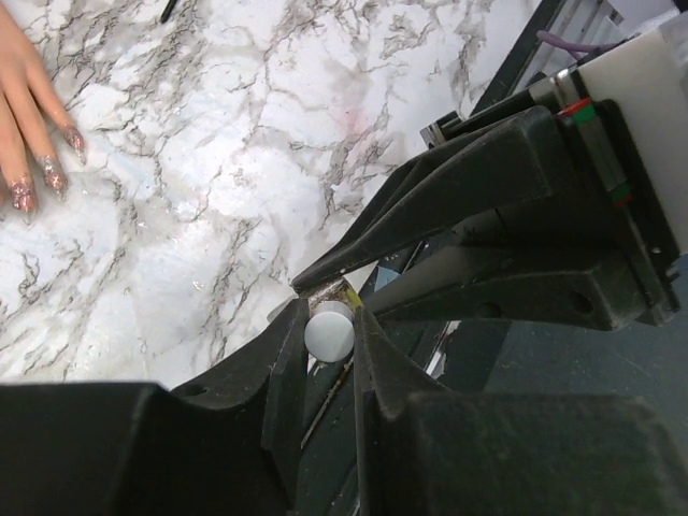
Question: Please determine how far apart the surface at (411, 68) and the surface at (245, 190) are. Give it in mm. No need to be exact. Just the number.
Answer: 236

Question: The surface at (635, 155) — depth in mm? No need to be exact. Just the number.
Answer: 108

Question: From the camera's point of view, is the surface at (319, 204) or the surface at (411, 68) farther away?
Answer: surface at (411, 68)

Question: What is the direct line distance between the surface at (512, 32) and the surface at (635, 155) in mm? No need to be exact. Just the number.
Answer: 516

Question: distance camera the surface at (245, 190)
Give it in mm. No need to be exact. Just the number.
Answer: 356

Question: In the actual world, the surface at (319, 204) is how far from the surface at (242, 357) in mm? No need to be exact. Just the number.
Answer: 296

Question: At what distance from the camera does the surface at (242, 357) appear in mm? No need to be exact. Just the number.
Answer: 93

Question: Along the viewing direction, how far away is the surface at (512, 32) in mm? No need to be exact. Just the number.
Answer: 529

